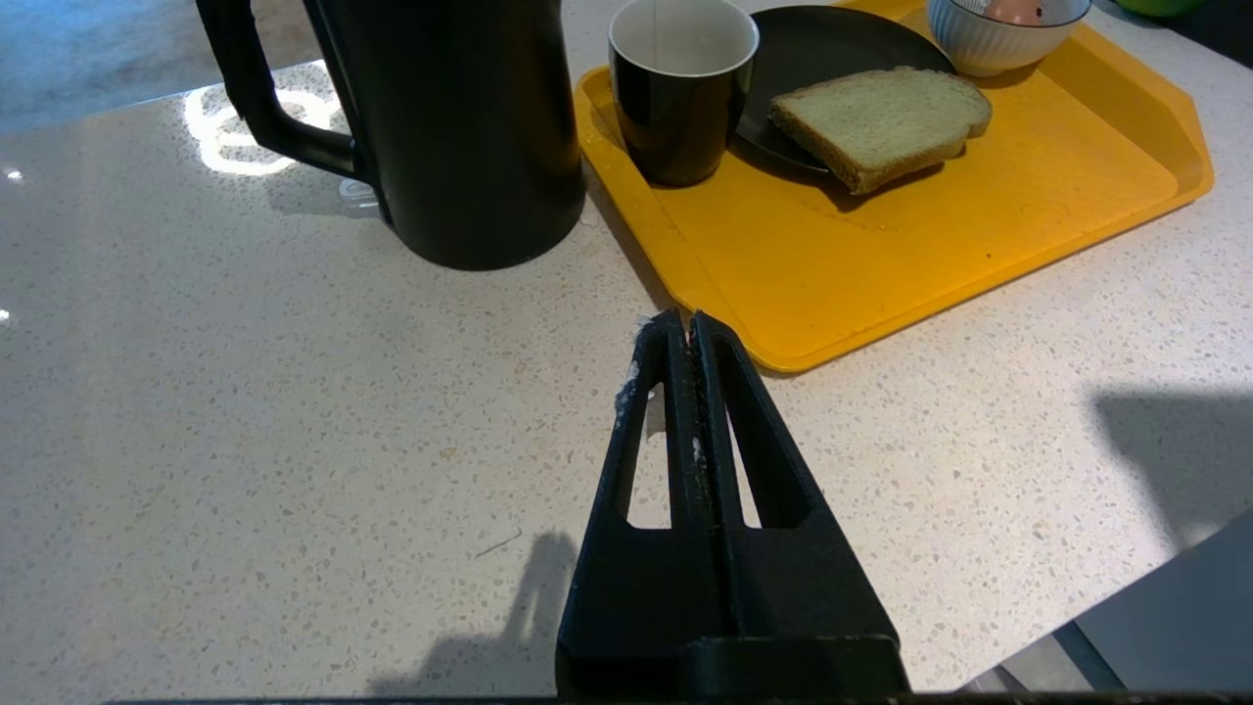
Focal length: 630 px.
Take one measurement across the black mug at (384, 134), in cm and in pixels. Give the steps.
Real size: about 18.7 cm
Endpoints: (254, 134), (576, 134)
Size in the image = 576 - 254 = 322 px
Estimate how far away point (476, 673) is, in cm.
28.7
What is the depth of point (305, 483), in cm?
33.7
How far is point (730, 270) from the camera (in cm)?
41.4
